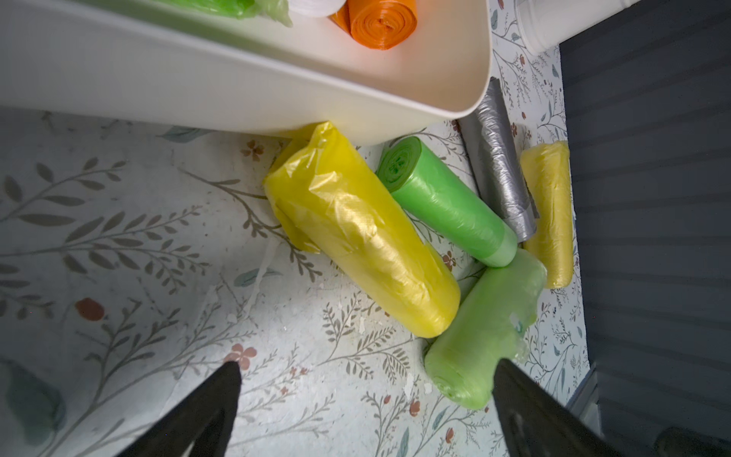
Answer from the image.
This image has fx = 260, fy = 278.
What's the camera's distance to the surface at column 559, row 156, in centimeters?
29.1
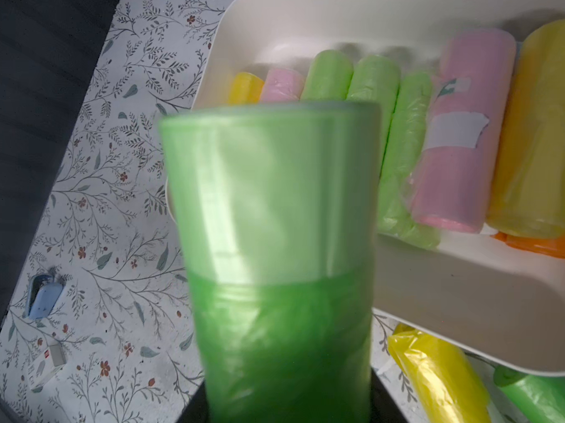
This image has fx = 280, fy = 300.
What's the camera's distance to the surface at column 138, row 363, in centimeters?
36.6
